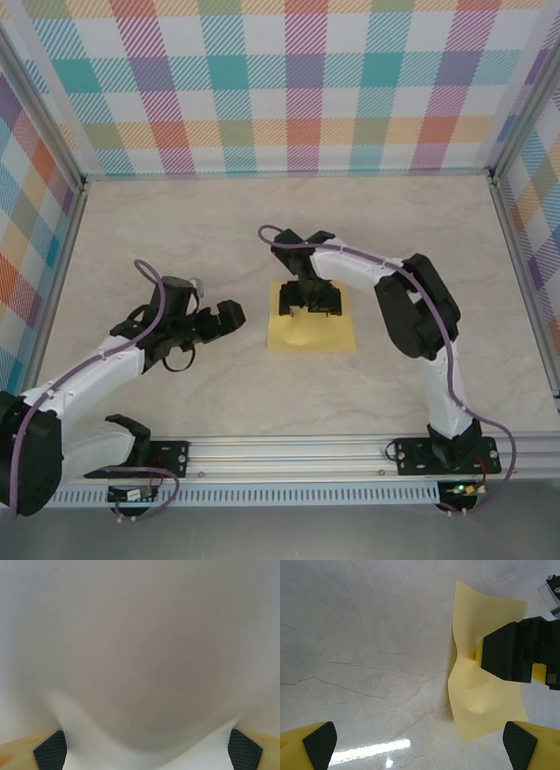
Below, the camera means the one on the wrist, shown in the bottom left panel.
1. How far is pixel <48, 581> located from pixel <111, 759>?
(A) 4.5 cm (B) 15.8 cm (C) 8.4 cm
C
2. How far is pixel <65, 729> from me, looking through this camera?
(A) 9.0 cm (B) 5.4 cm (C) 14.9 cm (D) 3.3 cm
A
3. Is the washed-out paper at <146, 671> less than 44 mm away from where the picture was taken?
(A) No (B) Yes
A
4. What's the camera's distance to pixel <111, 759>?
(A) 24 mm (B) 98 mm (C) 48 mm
B
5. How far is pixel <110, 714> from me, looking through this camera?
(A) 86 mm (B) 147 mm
A
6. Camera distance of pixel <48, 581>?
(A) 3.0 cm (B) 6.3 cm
B
